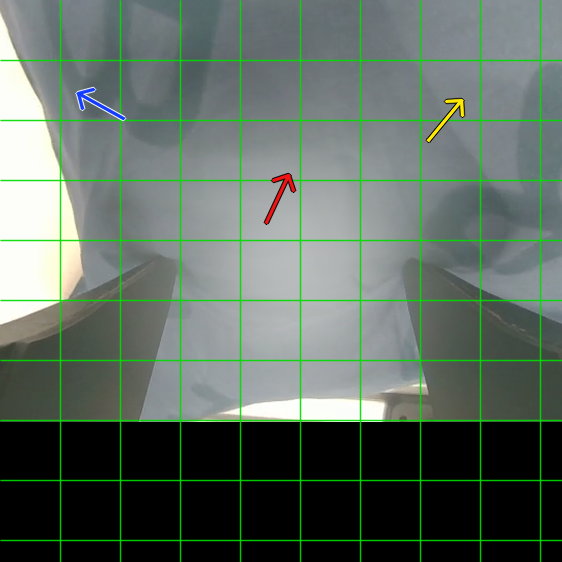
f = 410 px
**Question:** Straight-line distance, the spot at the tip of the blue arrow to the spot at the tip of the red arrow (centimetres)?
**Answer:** 6.8 cm

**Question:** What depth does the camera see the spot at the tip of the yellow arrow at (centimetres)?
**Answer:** 11.6 cm

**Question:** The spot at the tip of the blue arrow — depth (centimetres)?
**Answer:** 12.2 cm

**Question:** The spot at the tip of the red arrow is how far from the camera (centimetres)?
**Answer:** 13.0 cm

